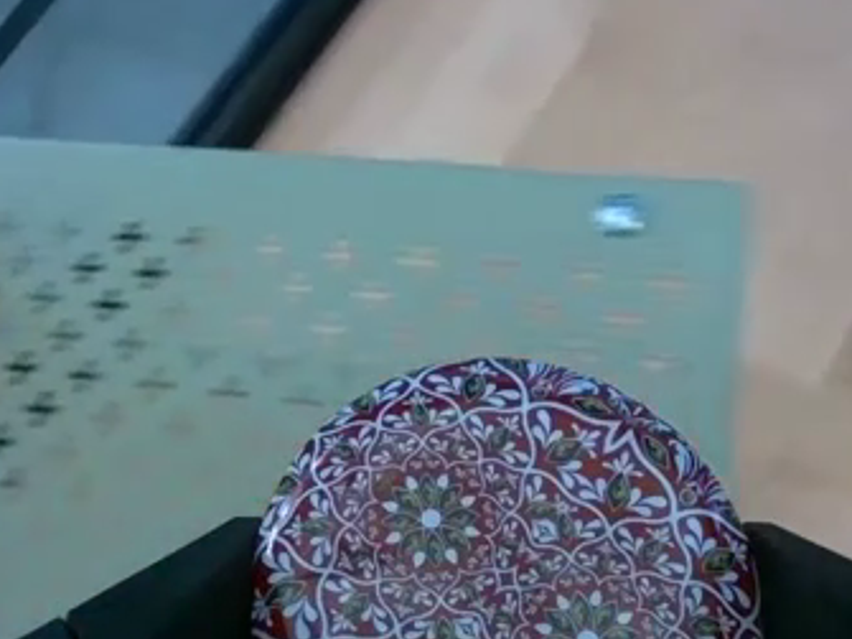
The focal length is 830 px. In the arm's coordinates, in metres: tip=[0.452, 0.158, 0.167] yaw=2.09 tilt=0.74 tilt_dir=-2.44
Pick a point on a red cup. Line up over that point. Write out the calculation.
Red cup: at (507, 612)
Spot straight below the gripper: (498, 556)
Offset right in the picture ≈ 0.002 m
Offset up in the picture ≈ -0.009 m
Picture right, in the arm's axes = (cos(yaw), sin(yaw)) = (cos(2.09), sin(2.09)) = (-0.496, 0.868)
Picture up, in the arm's axes = (-sin(yaw), cos(yaw)) = (-0.868, -0.496)
Move = offset right * picture right + offset up * picture up = 0.002 * (-0.496, 0.868) + (-0.009) * (-0.868, -0.496) = (0.007, 0.006) m
New position = tip + move = (0.452, 0.158) + (0.007, 0.006) = (0.459, 0.164) m
Length of the move = sqrt(0.007^2 + 0.006^2) = 0.009 m
Lined up already (within 0.02 m)? 0.009 < 0.02, so yes
